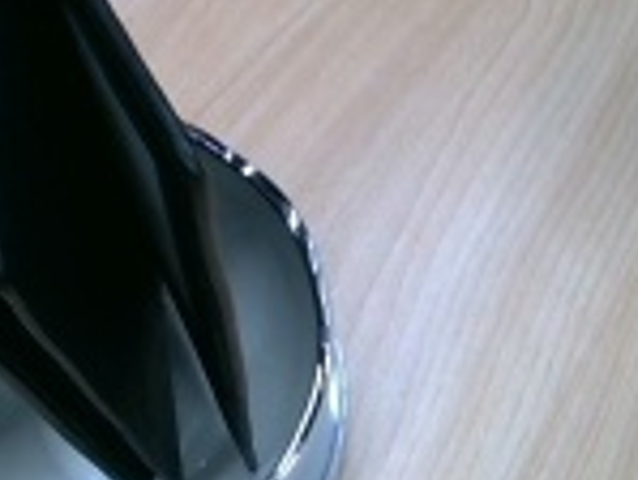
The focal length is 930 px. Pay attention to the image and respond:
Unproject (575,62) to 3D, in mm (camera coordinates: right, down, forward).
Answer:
(105, -76, 408)

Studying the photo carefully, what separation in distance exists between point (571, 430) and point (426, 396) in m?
0.047

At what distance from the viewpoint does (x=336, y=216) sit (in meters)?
0.373

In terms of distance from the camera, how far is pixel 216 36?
0.416 meters

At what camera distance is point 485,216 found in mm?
373

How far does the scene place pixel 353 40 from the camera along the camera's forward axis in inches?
16.32

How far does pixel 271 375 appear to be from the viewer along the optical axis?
0.297 m

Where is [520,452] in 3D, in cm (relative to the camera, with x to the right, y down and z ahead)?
(6.4, 6.9, 33.2)

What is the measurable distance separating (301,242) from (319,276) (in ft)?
0.036

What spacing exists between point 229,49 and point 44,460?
0.648ft

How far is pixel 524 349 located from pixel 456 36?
0.470 feet

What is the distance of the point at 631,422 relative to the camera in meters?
0.337

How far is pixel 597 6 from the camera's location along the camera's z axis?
1.386 feet

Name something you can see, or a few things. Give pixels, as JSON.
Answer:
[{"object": "black wallet", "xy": [49, 190]}]

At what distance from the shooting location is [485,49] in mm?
411
